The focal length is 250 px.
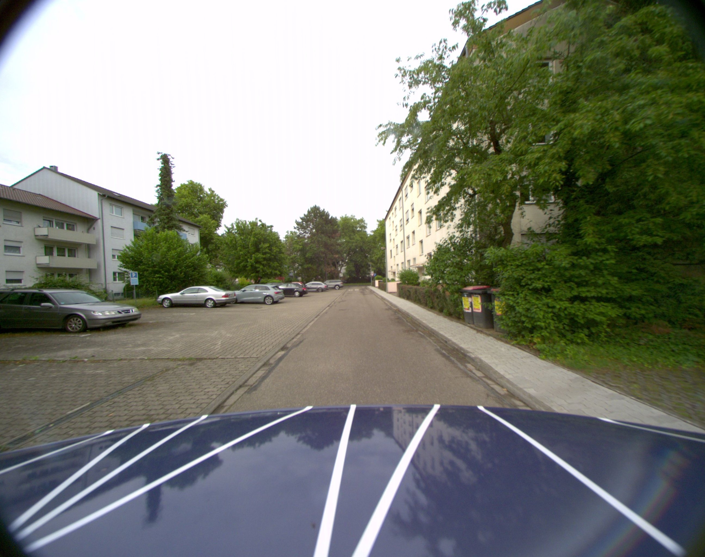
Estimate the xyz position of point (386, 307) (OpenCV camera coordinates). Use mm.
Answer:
(1915, 1508, 14402)

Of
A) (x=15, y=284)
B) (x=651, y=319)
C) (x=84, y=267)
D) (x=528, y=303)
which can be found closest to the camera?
(x=528, y=303)

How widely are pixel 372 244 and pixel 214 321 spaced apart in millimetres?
56785

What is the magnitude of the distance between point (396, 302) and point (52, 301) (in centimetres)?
1468

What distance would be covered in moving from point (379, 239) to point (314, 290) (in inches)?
1124

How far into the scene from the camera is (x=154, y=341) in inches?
294

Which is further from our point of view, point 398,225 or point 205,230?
point 205,230

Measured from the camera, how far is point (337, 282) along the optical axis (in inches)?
1618

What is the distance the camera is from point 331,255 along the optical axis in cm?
4490

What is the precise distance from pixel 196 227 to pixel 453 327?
51.3 meters

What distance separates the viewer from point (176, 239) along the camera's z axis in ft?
64.4

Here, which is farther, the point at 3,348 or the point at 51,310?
the point at 51,310

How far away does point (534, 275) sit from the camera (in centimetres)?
454

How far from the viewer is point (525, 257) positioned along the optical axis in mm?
4587

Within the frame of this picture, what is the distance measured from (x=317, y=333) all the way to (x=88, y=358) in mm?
5490

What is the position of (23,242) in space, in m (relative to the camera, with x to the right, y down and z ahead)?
(-30.87, -3.59, 23.13)

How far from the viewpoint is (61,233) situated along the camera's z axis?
24.9m

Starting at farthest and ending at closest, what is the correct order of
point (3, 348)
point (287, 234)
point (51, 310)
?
point (287, 234), point (51, 310), point (3, 348)

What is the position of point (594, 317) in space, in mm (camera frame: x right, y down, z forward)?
(4079, 618, 4192)

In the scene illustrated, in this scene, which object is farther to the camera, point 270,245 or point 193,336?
point 270,245

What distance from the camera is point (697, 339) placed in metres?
4.27

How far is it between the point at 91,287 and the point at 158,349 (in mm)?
10506

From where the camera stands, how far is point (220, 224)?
5577cm
